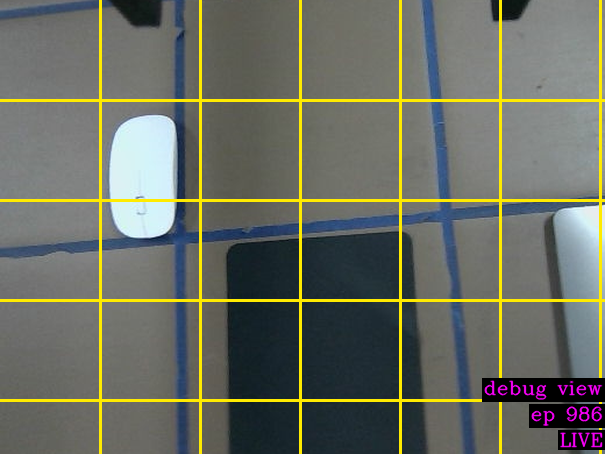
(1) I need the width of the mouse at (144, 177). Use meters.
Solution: 0.063 metres
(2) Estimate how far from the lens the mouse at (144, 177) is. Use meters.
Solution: 0.488 metres
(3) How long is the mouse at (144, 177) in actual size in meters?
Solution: 0.114 metres
